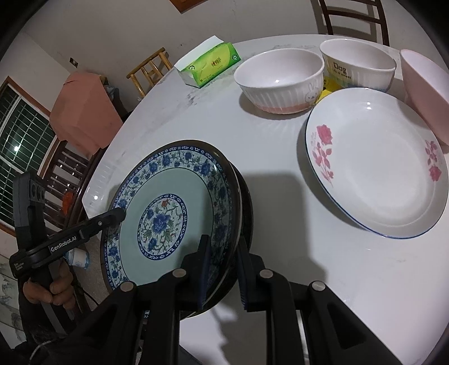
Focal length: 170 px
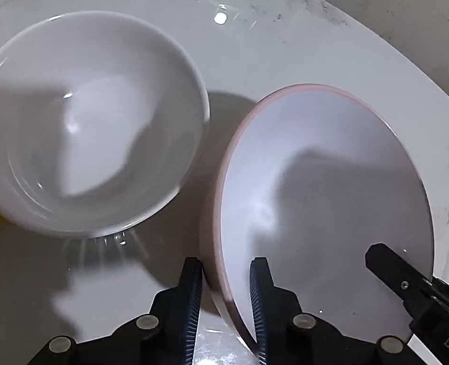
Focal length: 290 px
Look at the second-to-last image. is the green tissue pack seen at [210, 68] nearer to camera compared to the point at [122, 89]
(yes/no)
Yes
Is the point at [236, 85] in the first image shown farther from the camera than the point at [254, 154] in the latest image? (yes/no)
Yes
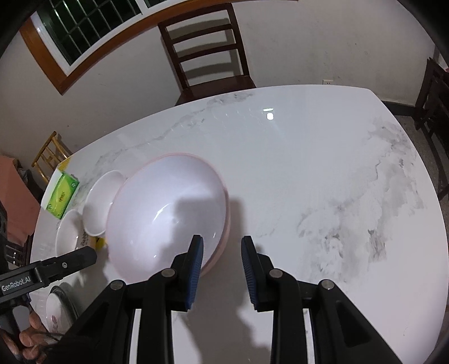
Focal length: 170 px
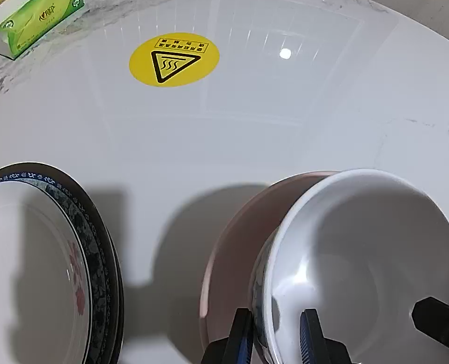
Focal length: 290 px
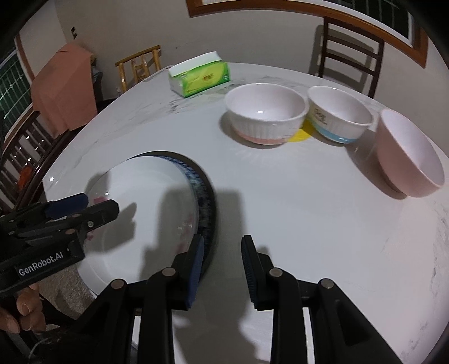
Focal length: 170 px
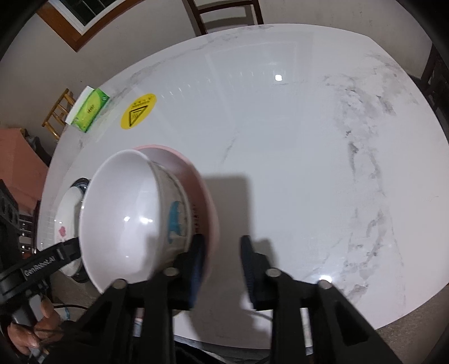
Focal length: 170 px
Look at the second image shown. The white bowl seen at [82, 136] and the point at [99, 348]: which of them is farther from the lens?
The white bowl seen at [82, 136]
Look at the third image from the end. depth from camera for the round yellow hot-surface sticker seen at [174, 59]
0.292 meters
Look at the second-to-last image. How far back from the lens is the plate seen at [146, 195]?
0.203 meters
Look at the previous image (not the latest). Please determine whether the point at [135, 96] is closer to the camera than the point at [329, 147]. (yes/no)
No
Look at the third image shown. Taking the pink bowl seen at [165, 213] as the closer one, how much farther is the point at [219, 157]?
0.053 meters
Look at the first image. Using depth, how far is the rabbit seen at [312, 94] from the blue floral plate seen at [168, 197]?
0.193 meters
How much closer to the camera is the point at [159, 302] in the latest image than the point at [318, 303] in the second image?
0.109 meters
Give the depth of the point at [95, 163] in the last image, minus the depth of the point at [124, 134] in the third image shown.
-0.128 meters
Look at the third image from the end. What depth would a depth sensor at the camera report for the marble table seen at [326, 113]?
0.278 meters
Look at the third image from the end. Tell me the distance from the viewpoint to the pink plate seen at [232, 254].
0.134 meters
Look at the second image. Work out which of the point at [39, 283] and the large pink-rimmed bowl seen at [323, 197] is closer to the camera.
The point at [39, 283]
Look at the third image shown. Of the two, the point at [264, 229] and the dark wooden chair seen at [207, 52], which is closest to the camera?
The point at [264, 229]
